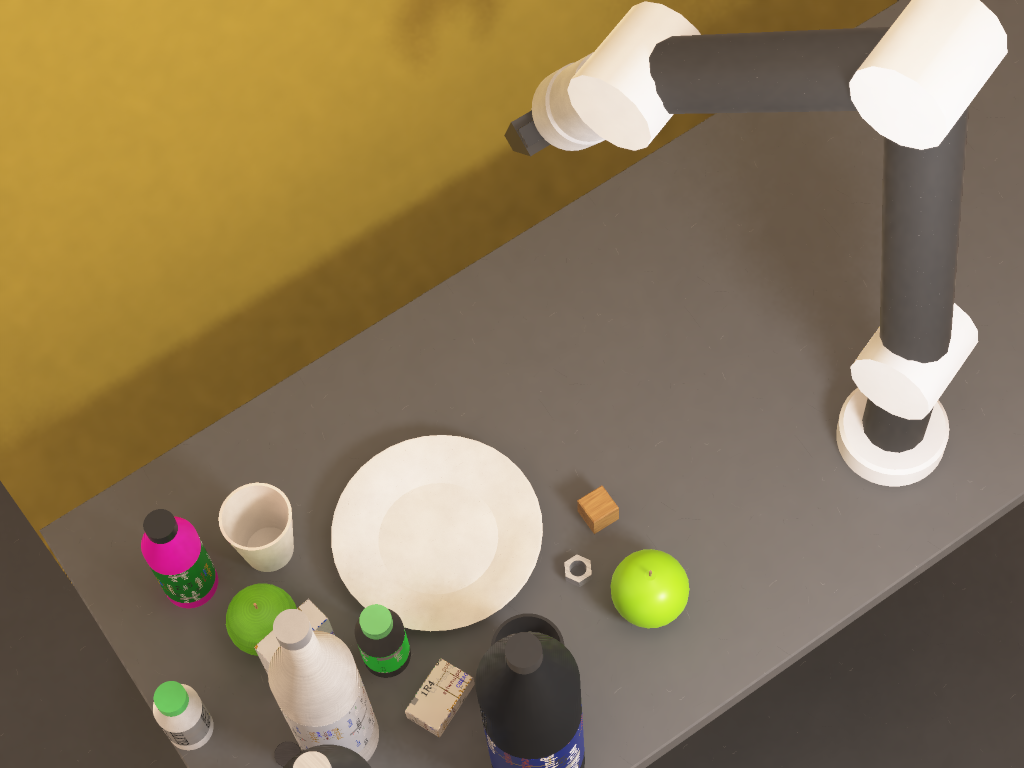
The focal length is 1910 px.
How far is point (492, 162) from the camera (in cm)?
224.3
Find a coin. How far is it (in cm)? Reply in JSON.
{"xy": [285, 752], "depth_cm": 182.1}
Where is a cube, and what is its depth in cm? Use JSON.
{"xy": [598, 509], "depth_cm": 189.0}
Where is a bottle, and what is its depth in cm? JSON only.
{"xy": [531, 703], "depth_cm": 156.2}
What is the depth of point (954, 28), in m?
1.404
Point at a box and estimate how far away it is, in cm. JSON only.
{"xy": [439, 697], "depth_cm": 181.7}
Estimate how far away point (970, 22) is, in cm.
140.9
